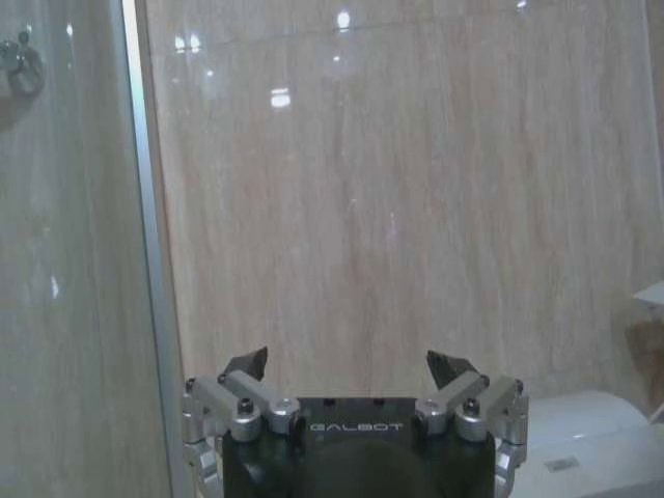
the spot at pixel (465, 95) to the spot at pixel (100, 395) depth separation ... 12.4 centimetres
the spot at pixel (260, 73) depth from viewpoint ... 67.5 centimetres
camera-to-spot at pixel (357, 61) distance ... 69.0 centimetres
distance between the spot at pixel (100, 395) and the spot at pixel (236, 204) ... 34.7 centimetres
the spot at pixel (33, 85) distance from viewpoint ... 57.7 centimetres
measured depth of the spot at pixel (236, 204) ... 66.7 centimetres
